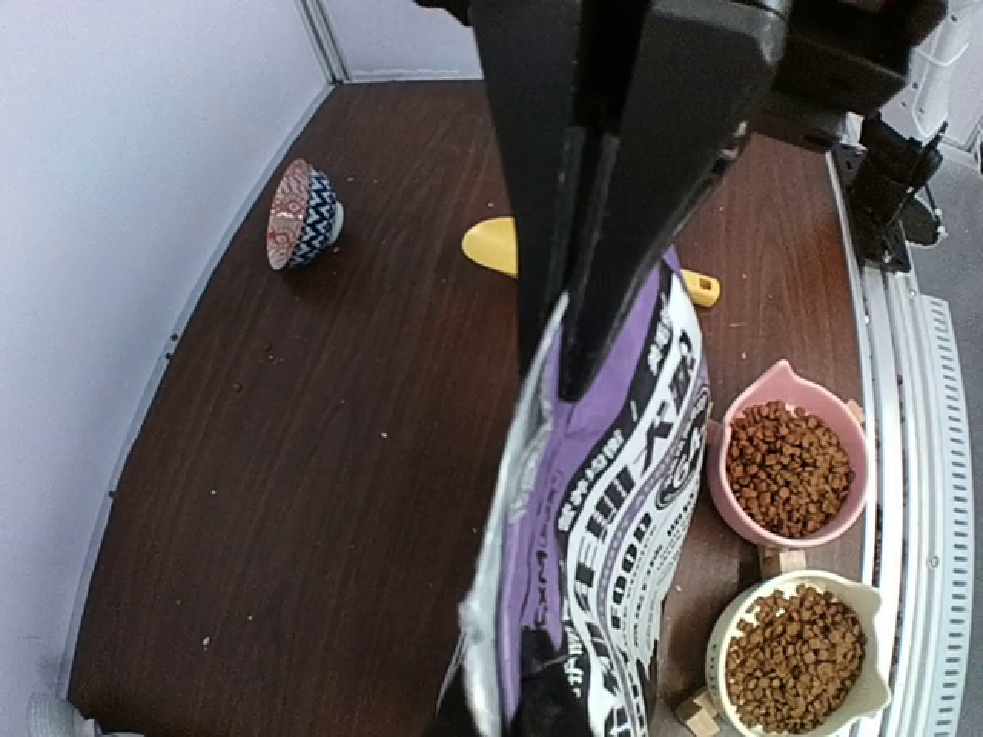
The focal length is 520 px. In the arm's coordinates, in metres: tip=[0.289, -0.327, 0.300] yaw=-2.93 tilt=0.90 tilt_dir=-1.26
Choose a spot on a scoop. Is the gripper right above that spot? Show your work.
Scoop: at (489, 246)
Spot straight below the gripper: (511, 652)
Error right in the picture ≈ -0.047 m
Error up in the picture ≈ 0.310 m
Picture right, in the arm's axes = (cos(yaw), sin(yaw)) = (cos(-2.93), sin(-2.93)) = (-0.978, -0.210)
Picture up, in the arm's axes = (-sin(yaw), cos(yaw)) = (0.210, -0.978)
Move = error right × picture right + error up × picture up = -0.047 × (-0.978, -0.210) + 0.310 × (0.210, -0.978) = (0.111, -0.293) m
New position = tip + move = (0.289, -0.327) + (0.111, -0.293) = (0.400, -0.620) m
Distance to move = √(0.111² + (-0.293)²) = 0.313 m
Lined up (within 0.02 m)? 0.313 ≥ 0.02, so no
